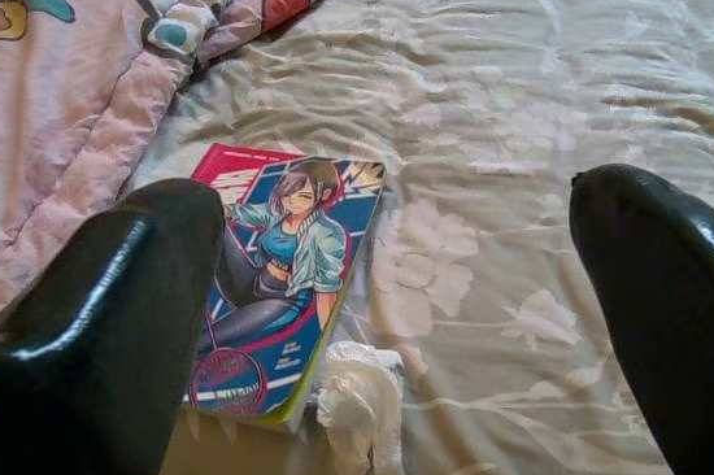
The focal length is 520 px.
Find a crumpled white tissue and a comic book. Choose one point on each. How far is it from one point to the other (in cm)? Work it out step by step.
Crumpled white tissue: at (361, 408), depth: about 28.0 cm
Comic book: at (273, 286), depth: about 32.3 cm
Gap across the image: about 8.7 cm
Depth gap = 32.3 - 28.0 = 4.3 cm
Total distance = sqrt(gap across the image^2 + depth gap^2) = sqrt(8.7^2 + 4.3^2) = 9.7 cm
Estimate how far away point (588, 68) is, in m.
0.480
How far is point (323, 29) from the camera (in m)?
0.510
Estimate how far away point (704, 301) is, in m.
0.063
